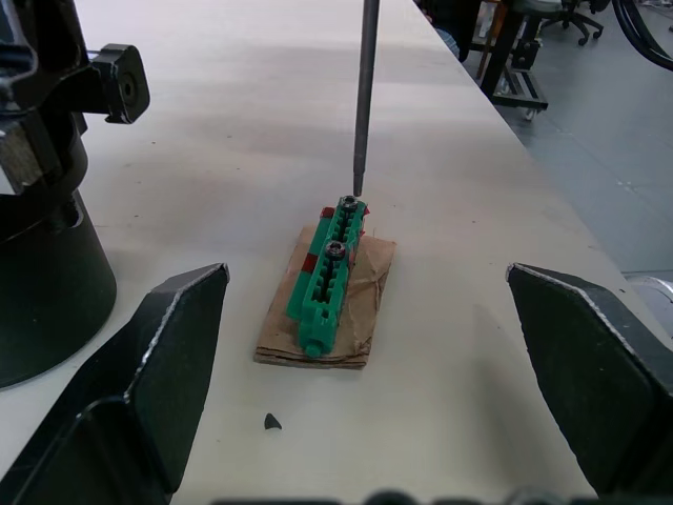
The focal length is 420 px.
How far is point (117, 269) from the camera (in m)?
0.127
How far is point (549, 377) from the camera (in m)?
0.083
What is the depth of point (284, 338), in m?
0.108
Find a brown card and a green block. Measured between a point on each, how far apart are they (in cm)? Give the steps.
Brown card: pixel (279, 347), depth ≈ 10.6 cm
Green block: pixel (319, 294), depth ≈ 10.7 cm
Gap across the image ≈ 1.7 cm
Depth gap = 10.7 - 10.6 = 0.1 cm
Straight-line distance = sqrt(gap across the image^2 + depth gap^2) = sqrt(1.7^2 + 0.1^2) = 1.7 cm
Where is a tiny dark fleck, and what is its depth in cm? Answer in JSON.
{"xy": [269, 421], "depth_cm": 9.4}
